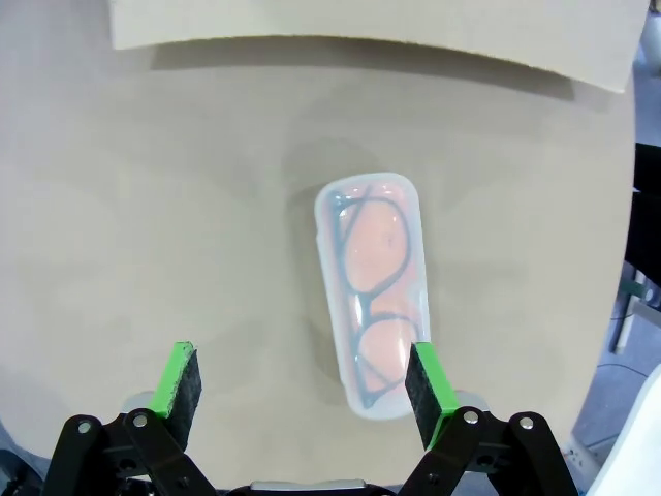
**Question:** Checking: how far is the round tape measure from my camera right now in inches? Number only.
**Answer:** no round tape measure visible

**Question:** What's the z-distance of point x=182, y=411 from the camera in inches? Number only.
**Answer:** 4.2

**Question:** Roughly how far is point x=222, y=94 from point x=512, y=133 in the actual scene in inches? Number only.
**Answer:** 7.6

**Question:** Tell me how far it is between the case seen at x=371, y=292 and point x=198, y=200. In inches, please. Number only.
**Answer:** 5.0

